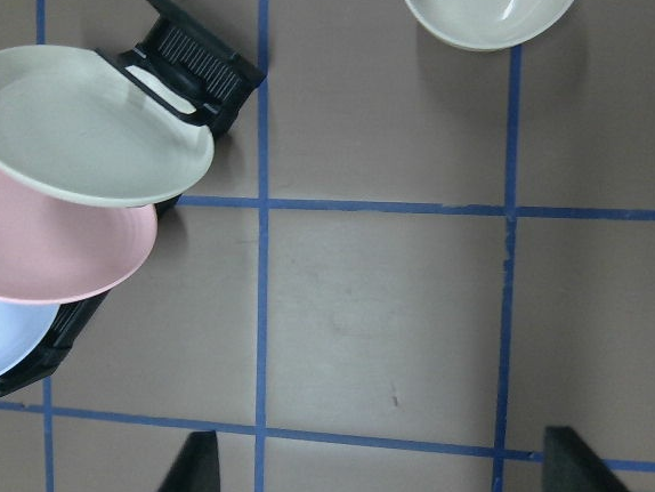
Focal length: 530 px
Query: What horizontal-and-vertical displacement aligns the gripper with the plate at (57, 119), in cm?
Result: 25.1 centimeters to the left and 13.5 centimeters up should do it.
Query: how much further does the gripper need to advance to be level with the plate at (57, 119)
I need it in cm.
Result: About 30.3 centimeters, forward only.
